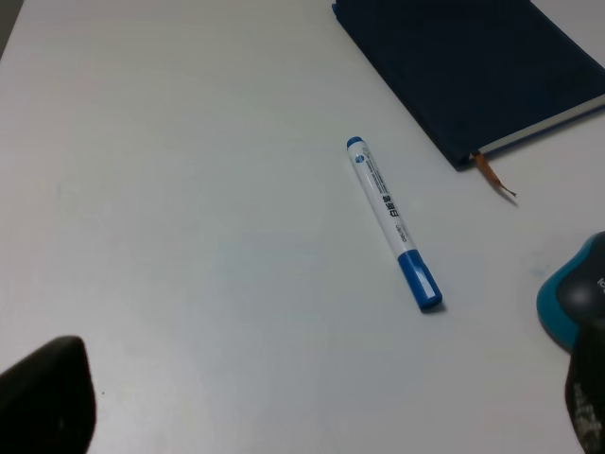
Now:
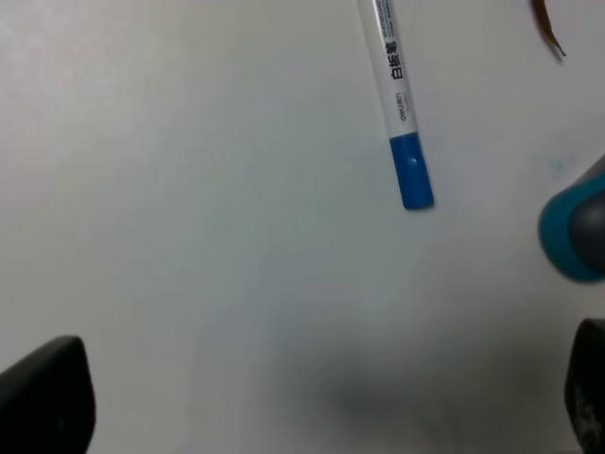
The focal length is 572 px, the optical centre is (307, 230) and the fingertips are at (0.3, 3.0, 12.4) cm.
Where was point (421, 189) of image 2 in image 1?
[430, 289]
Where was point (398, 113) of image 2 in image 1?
[400, 237]
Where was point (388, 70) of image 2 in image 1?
[386, 211]
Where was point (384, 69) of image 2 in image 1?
[383, 211]
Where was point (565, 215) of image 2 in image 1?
[554, 289]
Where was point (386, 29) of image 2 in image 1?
[381, 189]
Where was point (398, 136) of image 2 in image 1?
[402, 253]
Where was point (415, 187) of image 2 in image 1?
[424, 287]
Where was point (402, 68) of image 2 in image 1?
[397, 210]
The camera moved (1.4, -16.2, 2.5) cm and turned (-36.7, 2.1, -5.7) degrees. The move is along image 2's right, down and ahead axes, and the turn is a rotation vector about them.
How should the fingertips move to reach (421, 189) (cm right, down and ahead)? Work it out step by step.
Match in image 1: (430, 289)
Lens distortion: small
Without the rotation = (430, 289) rotated by (36.7, -2.1, 5.7) degrees = (437, -95)
Shift in y = -95 - 189 = -284 px
Pixels from centre = -95 - 230 = -325 px
Depth = (focal length × move down - pixels from centre × move ahead) / shift = (572 × (-16.2) - (-325) × 2.5) / (-284) = (-9266.4 - (-812.5)) / (-284) = -8453.9 / (-284) = 29.8 cm
Right of the camera = (x - centre x) × depth / focal length = (421 - 307) × 29.8 / 572 = 5.9 cm
Down from the camera = (y - centre y) × depth / focal length = (189 - 230) × 29.8 / 572 = -2.1 cm
From the fingertips = (right, down, depth) - fingertips = (5.9, -2.1, 29.8) - (0.3, 3.0, 12.4) = (5.6, -5.1, 17.4) cm
Between the fingers? no
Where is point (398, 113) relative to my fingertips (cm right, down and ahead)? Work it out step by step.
Match in image 1: (400, 237)
Lens distortion: small
Without the rotation = (400, 237) rotated by (36.7, -2.1, 5.7) degrees = (417, -172)
Shift in y = -172 - 113 = -285 px
Pixels from centre = -172 - 230 = -402 px
Depth = (focal length × move down - pixels from centre × move ahead) / shift = (572 × (-16.2) - (-402) × 2.5) / (-285) = (-9266.4 - (-1005)) / (-285) = -8261.4 / (-285) = 29.0 cm
Right of the camera = (x - centre x) × depth / focal length = (398 - 307) × 29.0 / 572 = 4.6 cm
Down from the camera = (y - centre y) × depth / focal length = (113 - 230) × 29.0 / 572 = -5.9 cm
From the fingertips = (right, down, depth) - fingertips = (4.6, -5.9, 29.0) - (0.3, 3.0, 12.4) = (4.3, -8.9, 16.6) cm
Between the fingers? no
